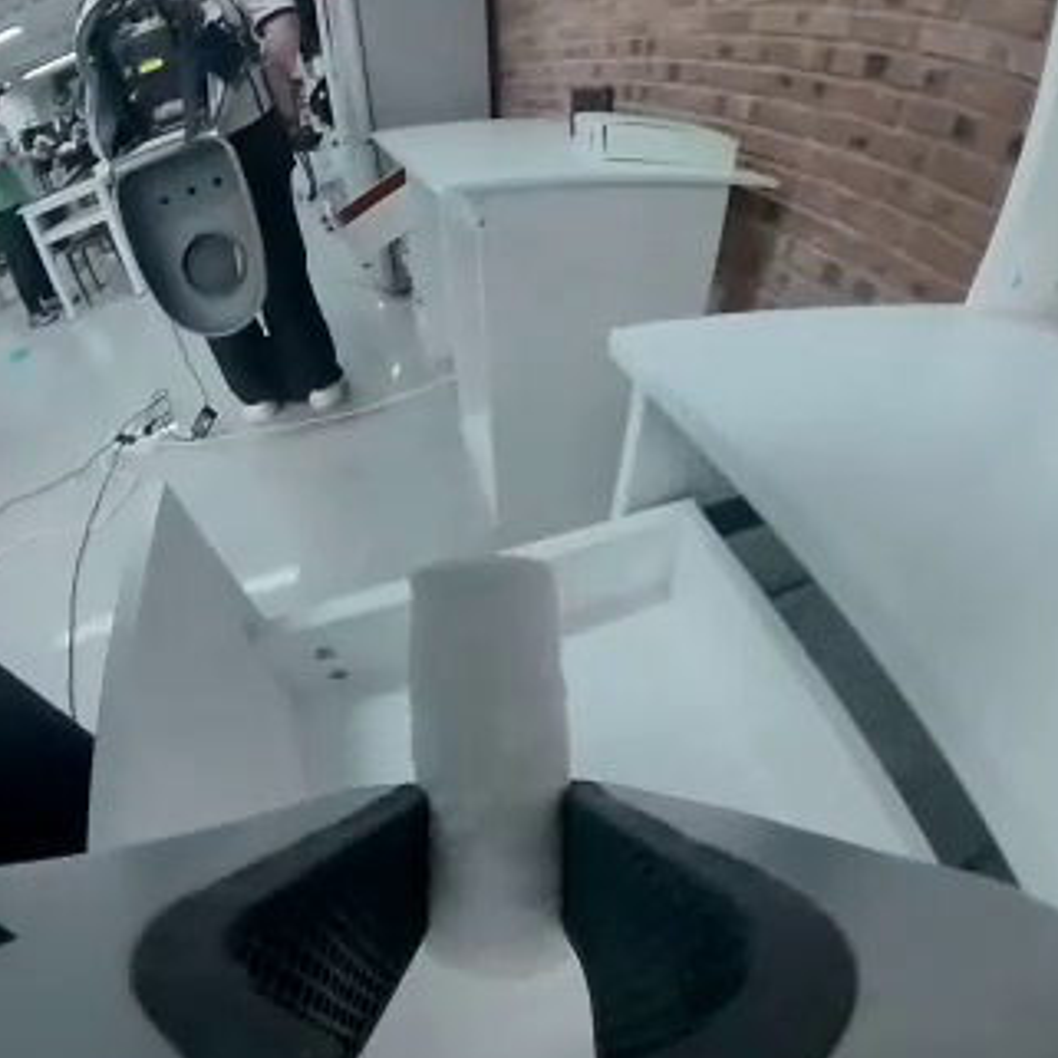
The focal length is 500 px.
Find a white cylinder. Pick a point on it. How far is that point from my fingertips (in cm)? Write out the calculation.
Where the fingertips would meet: at (472, 769), depth ≈ 10.7 cm
White cylinder: at (486, 631), depth ≈ 10.5 cm
Forward = object depth − fingertip depth = 10.5 − 10.7 = -0.2 cm
Right of the fingertips ≈ 0.3 cm
Down from the fingertips ≈ -3.3 cm
Total distance = √(forward² + right² + down²) = √((-0.2)² + 0.3² + (-3.3)²) = 3.3 cm
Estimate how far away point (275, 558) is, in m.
1.140
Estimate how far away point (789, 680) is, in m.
0.234
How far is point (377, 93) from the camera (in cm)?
147.4
